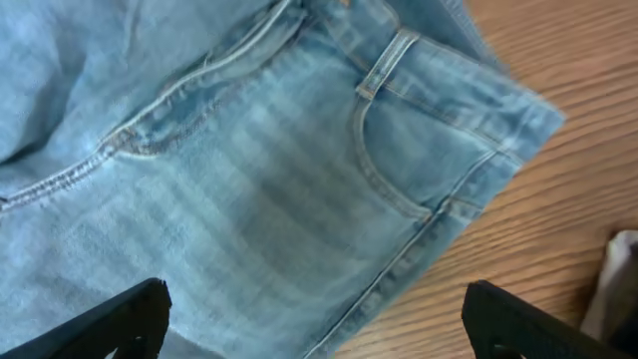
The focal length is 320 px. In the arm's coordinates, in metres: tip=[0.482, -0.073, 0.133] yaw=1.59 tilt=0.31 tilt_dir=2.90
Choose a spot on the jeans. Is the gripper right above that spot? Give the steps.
Jeans: at (262, 164)
Where the gripper would land: (301, 204)
Gap right in the picture ≈ -0.026 m
Gap up in the picture ≈ 0.029 m
Picture right, in the arm's axes = (cos(yaw), sin(yaw)) = (cos(1.59), sin(1.59)) = (-0.019, 1.000)
Picture up, in the arm's axes = (-sin(yaw), cos(yaw)) = (-1.000, -0.019)
Move = gap right × picture right + gap up × picture up = -0.026 × (-0.019, 1.000) + 0.029 × (-1.000, -0.019) = (-0.029, -0.027) m
Goal = tip + move = (0.482, -0.073) + (-0.029, -0.027) = (0.453, -0.100) m
Distance to move = √((-0.029)² + (-0.027)²) = 0.040 m
Lined up (within 0.02 m)? 0.040 ≥ 0.02, so no
